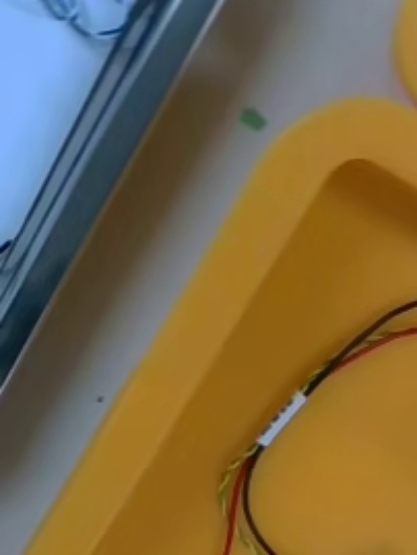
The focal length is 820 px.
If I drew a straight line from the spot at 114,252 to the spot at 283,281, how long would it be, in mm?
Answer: about 57 mm
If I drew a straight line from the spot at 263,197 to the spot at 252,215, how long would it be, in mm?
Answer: about 5 mm
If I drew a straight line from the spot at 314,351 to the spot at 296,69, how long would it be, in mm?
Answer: about 92 mm
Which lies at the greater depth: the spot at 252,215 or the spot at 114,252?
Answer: the spot at 114,252
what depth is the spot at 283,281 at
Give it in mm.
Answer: about 269 mm
